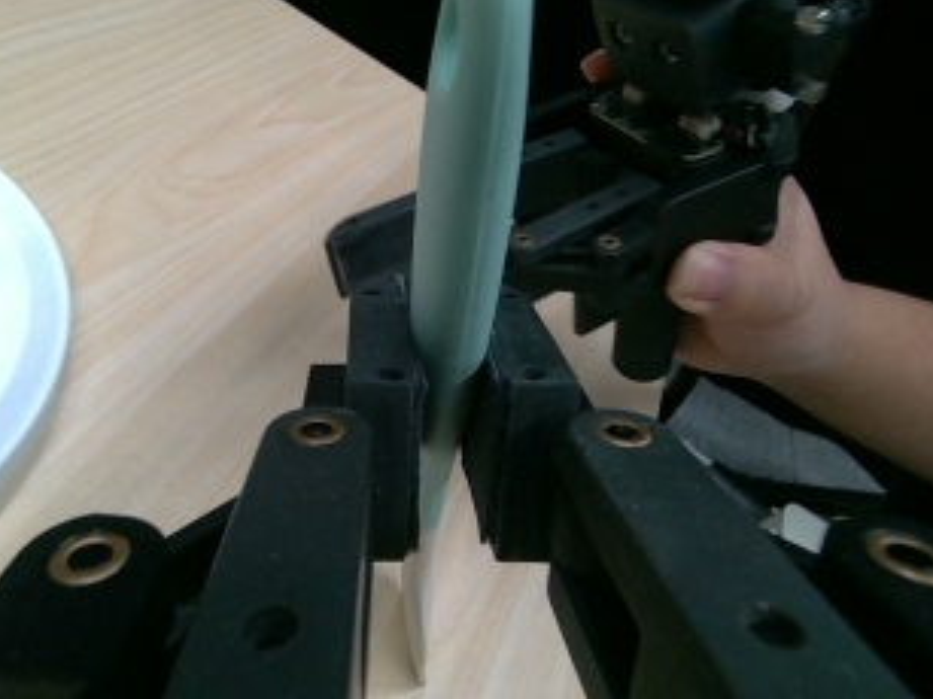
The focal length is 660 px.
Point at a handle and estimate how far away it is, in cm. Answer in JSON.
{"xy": [475, 199], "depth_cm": 7.7}
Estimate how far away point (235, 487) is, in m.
0.222
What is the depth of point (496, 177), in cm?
7.6
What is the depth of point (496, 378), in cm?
8.3
